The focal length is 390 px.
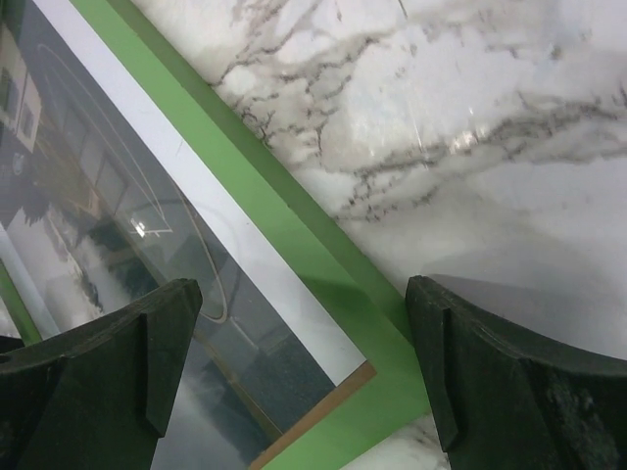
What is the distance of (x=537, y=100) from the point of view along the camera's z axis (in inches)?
4.75

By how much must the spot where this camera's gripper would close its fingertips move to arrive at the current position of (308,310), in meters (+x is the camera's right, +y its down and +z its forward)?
(0.002, 0.015, 0.033)

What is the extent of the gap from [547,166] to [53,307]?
0.399m

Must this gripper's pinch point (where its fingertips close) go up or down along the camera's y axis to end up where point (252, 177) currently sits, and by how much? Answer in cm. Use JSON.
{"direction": "up", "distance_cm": 4.7}

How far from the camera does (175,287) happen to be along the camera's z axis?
13.1 cm

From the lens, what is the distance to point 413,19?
13.8 centimetres

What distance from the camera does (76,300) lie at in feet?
1.052

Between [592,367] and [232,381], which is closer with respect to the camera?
[592,367]

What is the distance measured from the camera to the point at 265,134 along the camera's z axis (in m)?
0.185

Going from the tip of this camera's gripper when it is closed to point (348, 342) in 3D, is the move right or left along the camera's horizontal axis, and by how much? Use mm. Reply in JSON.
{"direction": "right", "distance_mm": 20}

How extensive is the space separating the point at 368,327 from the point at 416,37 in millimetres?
110

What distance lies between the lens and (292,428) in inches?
7.74

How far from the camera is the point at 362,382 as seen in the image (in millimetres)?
160

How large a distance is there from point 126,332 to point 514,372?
8.7 centimetres

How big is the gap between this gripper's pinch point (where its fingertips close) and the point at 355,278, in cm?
2.2

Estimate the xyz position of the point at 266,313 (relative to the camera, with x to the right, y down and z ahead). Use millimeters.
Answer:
(-25, 39, 197)

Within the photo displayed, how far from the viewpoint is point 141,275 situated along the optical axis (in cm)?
25.9

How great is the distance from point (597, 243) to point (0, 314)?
52.4 cm

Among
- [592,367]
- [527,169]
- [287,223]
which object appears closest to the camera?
[592,367]

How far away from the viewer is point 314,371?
0.603 ft

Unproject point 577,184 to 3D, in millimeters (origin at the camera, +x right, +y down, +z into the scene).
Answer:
(81, -16, 118)

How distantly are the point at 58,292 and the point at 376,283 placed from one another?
1.045 feet

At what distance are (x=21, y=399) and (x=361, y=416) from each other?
133 millimetres

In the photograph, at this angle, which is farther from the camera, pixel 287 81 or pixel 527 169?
pixel 287 81

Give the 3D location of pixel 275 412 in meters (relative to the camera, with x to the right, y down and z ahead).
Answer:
(-0.022, 0.094, 0.204)

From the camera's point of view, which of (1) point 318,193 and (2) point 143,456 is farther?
(1) point 318,193

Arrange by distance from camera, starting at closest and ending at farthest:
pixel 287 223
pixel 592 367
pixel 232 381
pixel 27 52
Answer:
pixel 592 367
pixel 287 223
pixel 232 381
pixel 27 52
